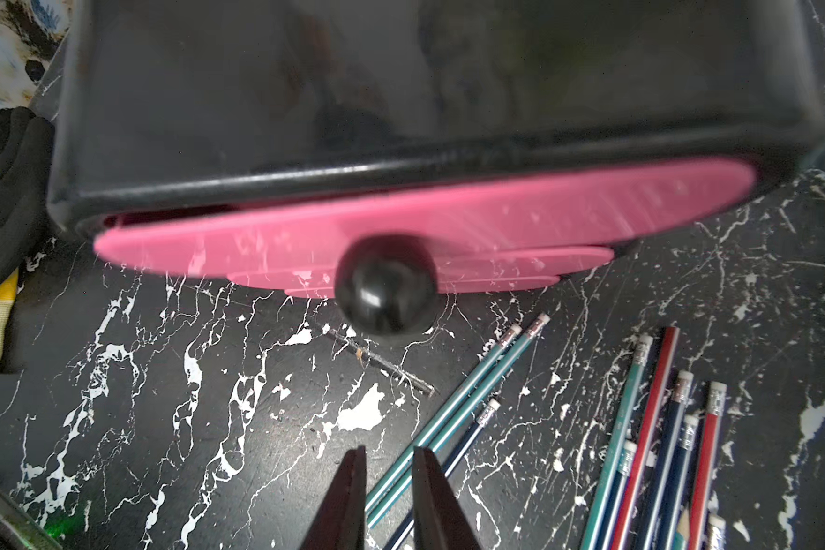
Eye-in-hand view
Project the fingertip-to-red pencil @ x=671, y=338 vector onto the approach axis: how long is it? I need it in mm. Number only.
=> 110
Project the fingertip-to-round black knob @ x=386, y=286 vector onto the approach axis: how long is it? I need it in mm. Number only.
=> 14
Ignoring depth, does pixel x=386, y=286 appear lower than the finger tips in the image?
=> no
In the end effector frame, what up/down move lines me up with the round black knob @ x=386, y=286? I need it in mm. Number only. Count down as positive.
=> -50
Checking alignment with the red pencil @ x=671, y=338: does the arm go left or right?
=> right
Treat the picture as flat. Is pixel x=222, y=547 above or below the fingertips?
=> below
